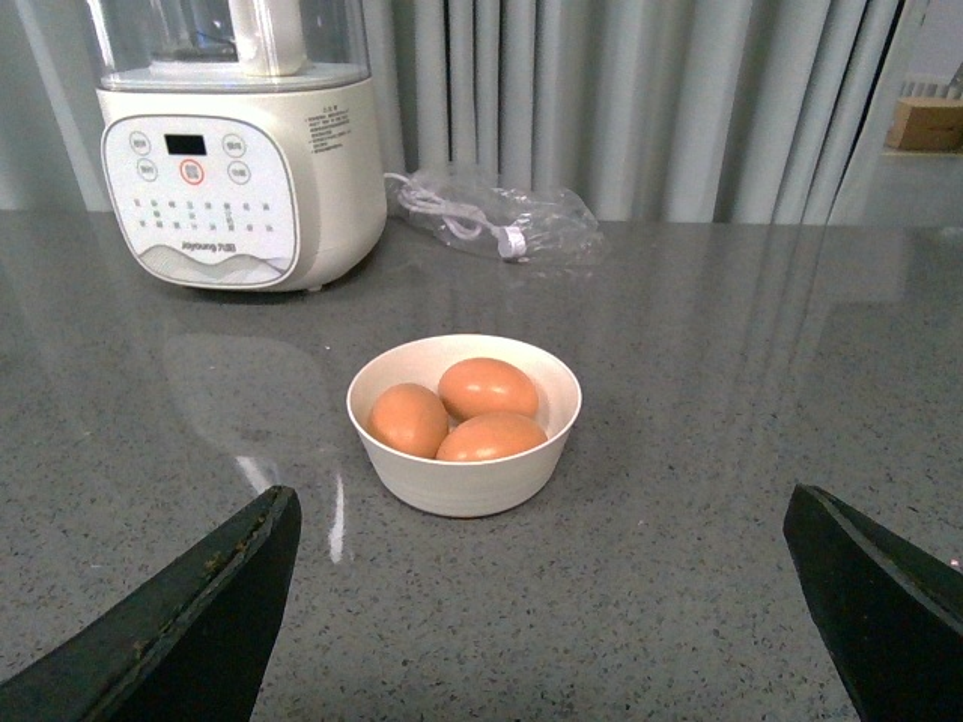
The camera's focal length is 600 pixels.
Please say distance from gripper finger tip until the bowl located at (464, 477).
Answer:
Looks like 6.7 inches.
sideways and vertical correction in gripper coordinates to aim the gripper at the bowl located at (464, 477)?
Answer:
It's 0.7 inches to the left and 4.2 inches down in the gripper's frame.
